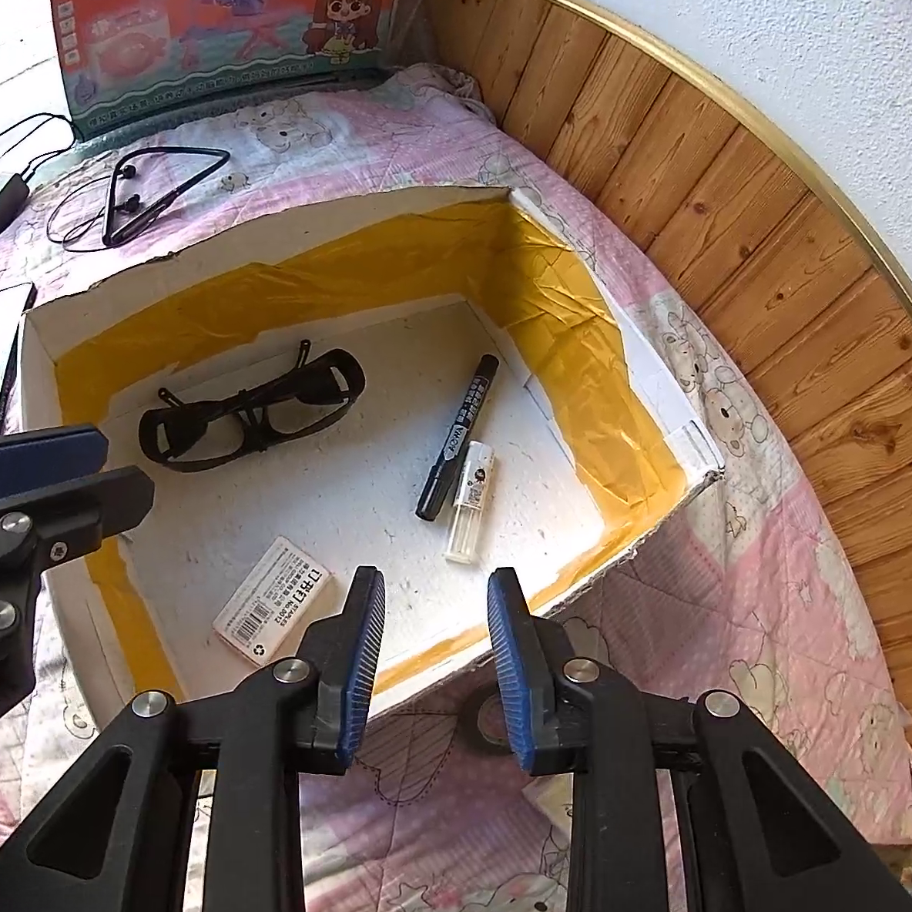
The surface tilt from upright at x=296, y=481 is 90°.
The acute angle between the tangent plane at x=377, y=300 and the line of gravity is 5°.
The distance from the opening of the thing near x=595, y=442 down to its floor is 4.4 inches.
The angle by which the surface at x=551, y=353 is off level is 89°.
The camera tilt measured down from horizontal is 62°.
